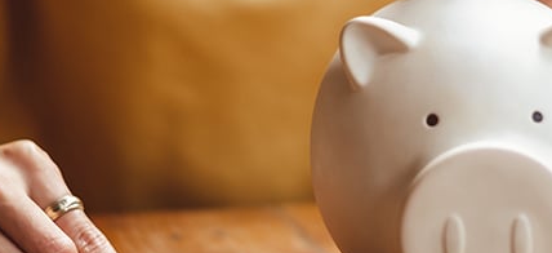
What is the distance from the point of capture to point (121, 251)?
0.92 m

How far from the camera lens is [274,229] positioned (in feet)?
3.29

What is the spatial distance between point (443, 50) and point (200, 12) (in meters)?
0.62

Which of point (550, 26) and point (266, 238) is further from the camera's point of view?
point (266, 238)

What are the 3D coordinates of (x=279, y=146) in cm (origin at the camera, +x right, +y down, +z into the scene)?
(0, 2, 126)

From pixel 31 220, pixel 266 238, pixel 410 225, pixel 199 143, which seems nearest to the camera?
pixel 410 225

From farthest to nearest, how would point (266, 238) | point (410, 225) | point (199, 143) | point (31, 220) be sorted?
point (199, 143)
point (266, 238)
point (31, 220)
point (410, 225)

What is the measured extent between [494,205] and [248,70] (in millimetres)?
669

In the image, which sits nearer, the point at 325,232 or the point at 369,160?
the point at 369,160

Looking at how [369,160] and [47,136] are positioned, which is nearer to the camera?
[369,160]

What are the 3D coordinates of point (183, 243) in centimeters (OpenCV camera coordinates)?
(-8, 10, 95)

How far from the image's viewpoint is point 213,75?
1.23 metres

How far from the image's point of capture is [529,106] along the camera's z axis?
59 centimetres

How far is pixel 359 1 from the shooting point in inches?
48.5

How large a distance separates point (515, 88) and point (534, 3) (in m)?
0.09

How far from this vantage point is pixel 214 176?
1.26 meters

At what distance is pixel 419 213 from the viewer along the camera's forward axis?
582 millimetres

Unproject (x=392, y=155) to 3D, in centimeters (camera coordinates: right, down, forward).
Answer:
(6, 2, 60)

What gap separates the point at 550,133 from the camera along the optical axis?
593 millimetres

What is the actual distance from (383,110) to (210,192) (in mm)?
676

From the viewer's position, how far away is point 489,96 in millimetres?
589

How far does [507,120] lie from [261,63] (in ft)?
2.17

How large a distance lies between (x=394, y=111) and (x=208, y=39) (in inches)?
24.8
